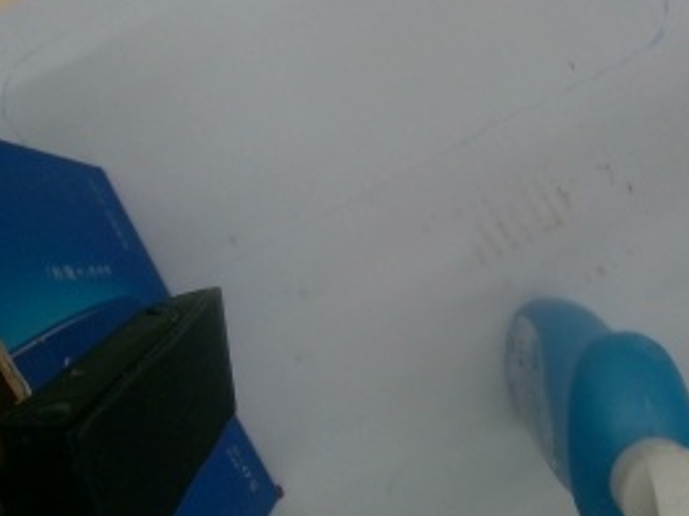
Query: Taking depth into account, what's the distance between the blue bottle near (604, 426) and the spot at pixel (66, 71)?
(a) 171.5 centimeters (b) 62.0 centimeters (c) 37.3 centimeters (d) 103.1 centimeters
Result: c
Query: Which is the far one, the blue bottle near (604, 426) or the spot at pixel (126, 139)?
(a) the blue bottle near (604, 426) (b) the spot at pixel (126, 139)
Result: b
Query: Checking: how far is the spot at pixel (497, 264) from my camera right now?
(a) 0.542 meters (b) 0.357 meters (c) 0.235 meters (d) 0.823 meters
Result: b
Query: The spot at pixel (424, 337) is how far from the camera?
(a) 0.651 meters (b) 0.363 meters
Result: b
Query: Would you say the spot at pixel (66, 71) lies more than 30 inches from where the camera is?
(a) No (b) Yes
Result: a
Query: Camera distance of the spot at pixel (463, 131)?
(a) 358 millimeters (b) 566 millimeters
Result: a
